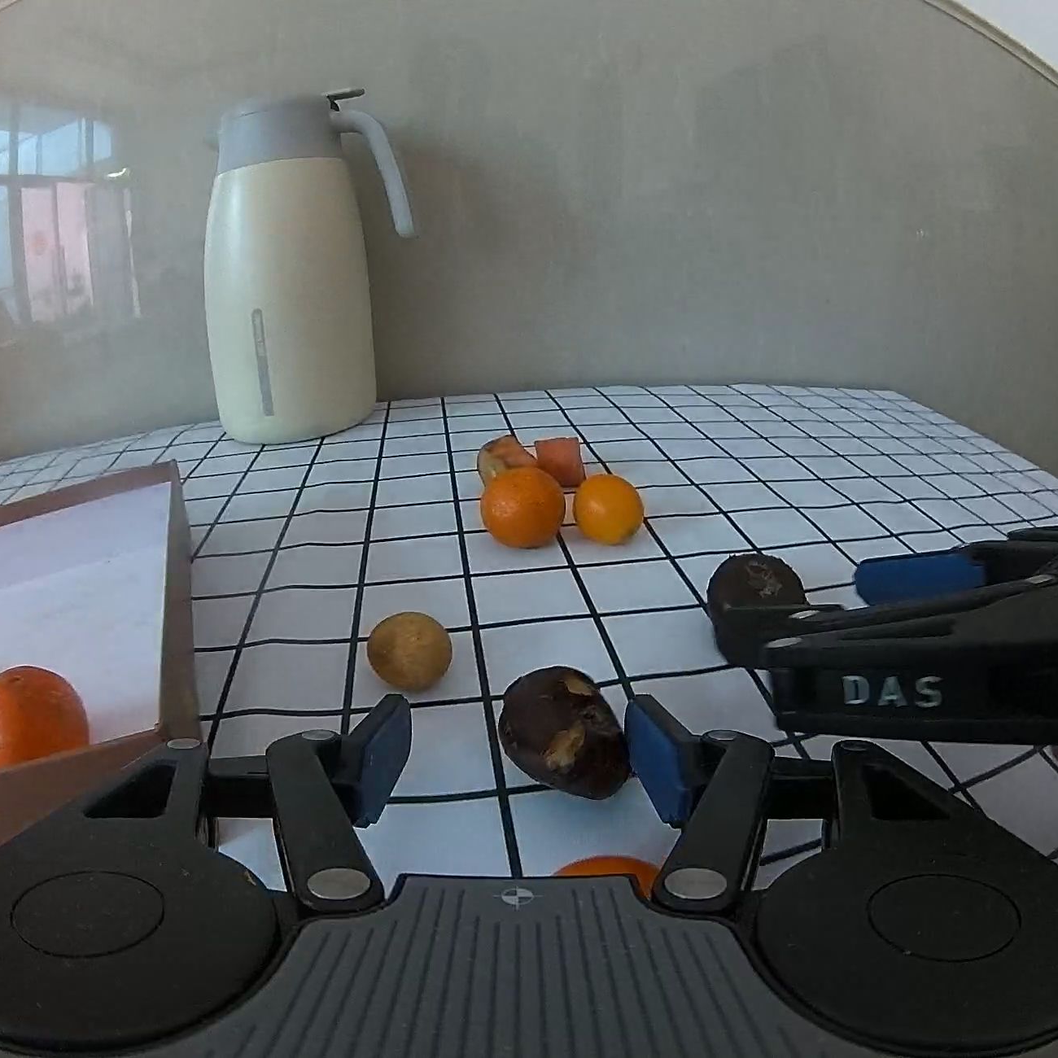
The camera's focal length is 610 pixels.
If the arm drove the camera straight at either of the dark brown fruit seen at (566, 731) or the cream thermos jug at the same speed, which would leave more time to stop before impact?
the cream thermos jug

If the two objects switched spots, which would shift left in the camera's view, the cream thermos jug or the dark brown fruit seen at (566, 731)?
the dark brown fruit

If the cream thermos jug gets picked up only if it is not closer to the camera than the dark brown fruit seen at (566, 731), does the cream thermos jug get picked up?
yes

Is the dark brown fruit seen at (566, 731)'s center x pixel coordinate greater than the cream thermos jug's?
yes

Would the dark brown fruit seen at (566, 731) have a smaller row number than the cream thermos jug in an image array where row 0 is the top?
no

